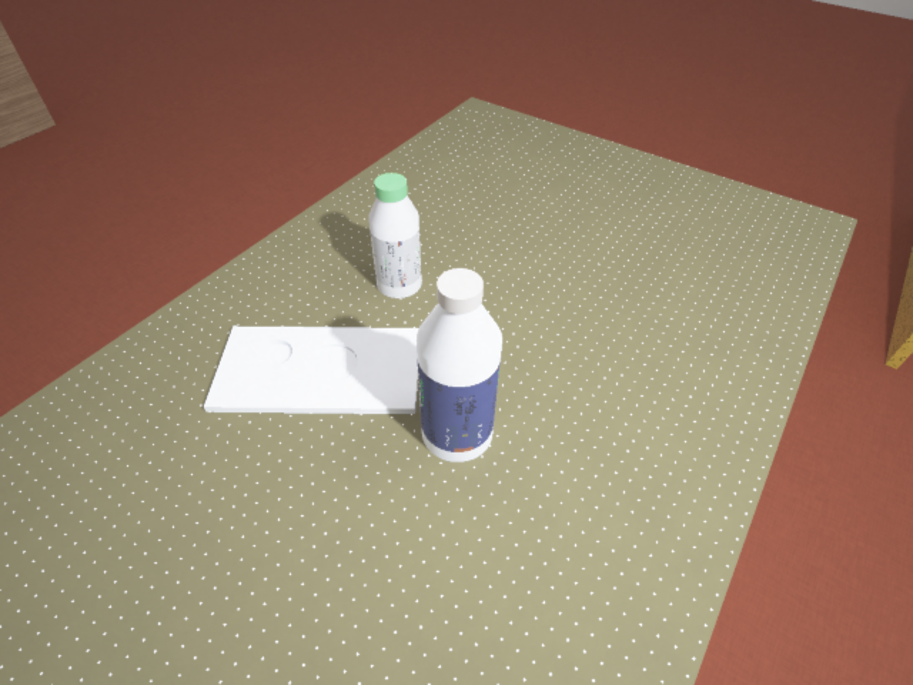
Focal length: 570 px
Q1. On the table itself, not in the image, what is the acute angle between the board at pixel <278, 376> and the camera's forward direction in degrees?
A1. 90

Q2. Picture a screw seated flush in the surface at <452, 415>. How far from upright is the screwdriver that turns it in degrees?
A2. 90

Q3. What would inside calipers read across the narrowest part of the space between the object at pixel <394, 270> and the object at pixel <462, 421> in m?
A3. 0.146

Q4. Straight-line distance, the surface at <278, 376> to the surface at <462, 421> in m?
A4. 0.195

